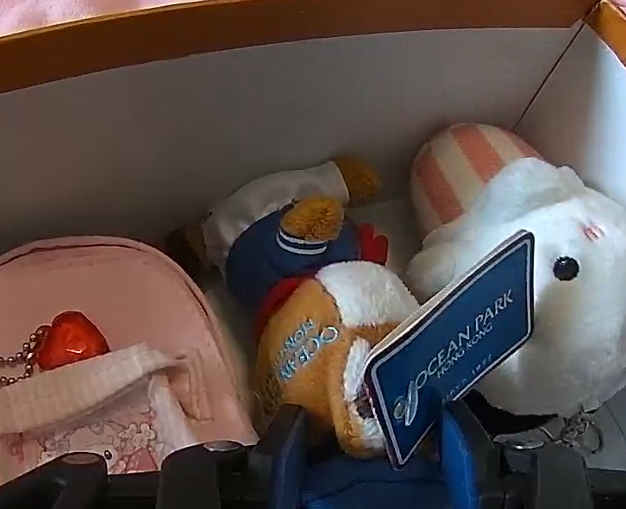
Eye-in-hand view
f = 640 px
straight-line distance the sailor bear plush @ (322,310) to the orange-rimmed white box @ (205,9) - 0.080 m
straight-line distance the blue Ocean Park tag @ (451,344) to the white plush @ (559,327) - 0.047 m
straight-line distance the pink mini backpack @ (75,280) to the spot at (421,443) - 0.103 m
